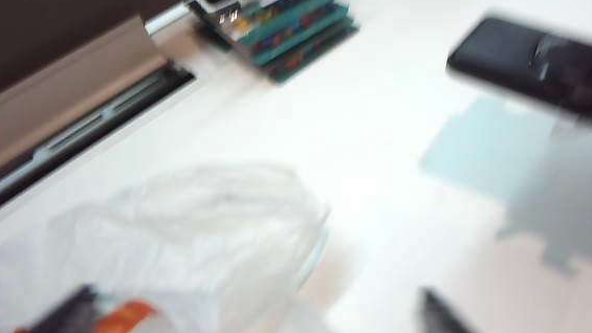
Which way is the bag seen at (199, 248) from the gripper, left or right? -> left
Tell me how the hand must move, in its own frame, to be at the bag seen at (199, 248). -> left by 0.070 meters, down by 0.186 meters and forward by 0.200 meters
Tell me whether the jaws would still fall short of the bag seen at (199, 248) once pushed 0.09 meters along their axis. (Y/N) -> Y
